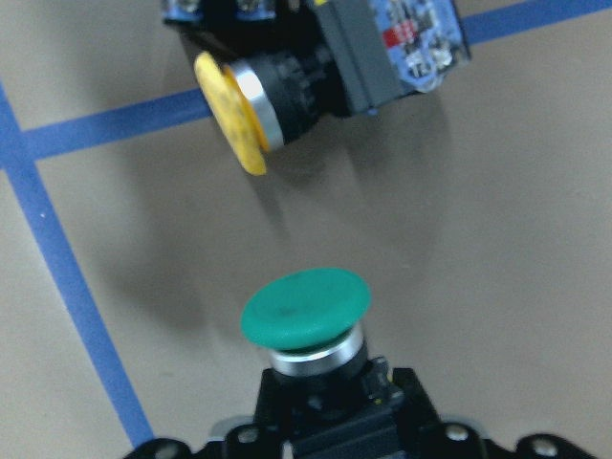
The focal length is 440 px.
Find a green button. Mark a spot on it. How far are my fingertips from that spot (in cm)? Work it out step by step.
Where the fingertips would meet: pixel (342, 390), depth ≈ 16.0 cm
Green button: pixel (307, 308), depth ≈ 14.1 cm
Forward = object depth − fingertip depth = 14.1 − 16.0 = -1.9 cm
Right of the fingertips ≈ -1.3 cm
Down from the fingertips ≈ -3.3 cm
Straight-line distance = √(forward² + right² + down²) = √((-1.9)² + (-1.3)² + (-3.3)²) = 4.0 cm
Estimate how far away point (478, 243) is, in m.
0.194
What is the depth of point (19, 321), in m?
0.170
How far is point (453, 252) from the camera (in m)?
0.193
